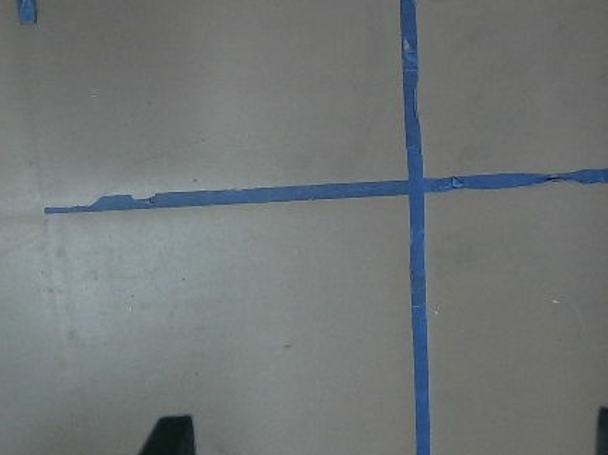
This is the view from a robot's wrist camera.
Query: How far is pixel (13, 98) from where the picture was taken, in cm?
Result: 43.7 cm
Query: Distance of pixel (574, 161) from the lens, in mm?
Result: 424 mm
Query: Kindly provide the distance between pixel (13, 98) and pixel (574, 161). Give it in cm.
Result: 37.1 cm
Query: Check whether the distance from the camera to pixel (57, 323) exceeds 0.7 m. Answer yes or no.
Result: no
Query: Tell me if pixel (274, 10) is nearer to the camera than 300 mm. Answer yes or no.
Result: no
